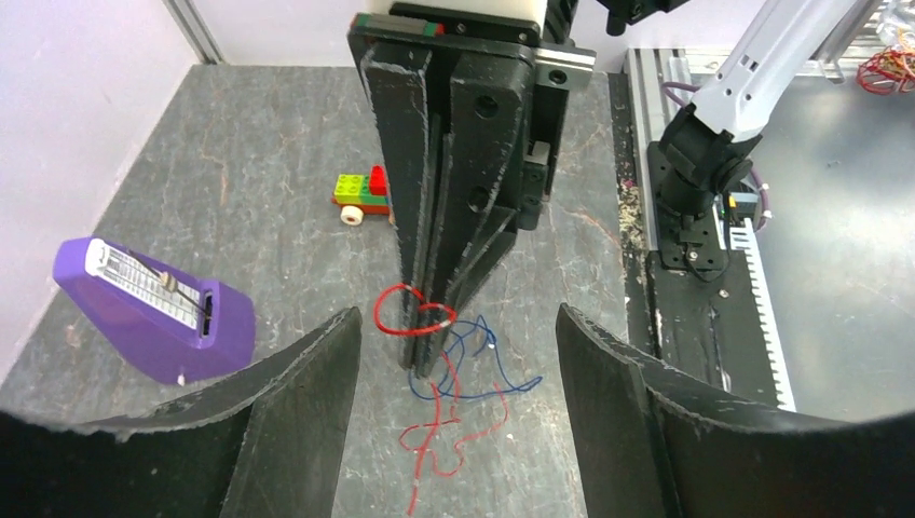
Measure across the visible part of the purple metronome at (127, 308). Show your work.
True size: about 19.8 cm
Edges: (55, 282), (251, 354)
Size in pixels = sqrt((251 - 55)^2 + (354 - 282)^2) = 209 px
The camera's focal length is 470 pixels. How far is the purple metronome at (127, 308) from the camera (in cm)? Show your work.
Distance = focal length * true size / size in pixels = 470 * 19.8 / 209 = 44.5 cm
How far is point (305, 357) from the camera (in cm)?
10.0
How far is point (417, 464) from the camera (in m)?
0.462
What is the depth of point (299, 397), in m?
0.092
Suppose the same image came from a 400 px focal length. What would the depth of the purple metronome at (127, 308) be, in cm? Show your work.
Distance = focal length * true size / size in pixels = 400 * 19.8 / 209 = 37.9 cm
